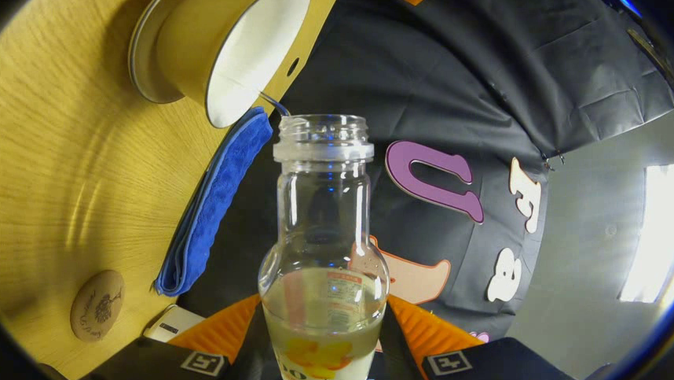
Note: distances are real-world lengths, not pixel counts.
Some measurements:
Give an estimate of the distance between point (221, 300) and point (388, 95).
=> 754 mm
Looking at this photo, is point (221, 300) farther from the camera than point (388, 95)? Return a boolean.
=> false
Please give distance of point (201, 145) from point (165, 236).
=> 155 mm
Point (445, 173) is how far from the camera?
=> 719 mm
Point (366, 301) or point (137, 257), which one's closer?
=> point (366, 301)
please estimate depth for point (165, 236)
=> 284 mm
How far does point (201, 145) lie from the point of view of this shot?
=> 282 mm
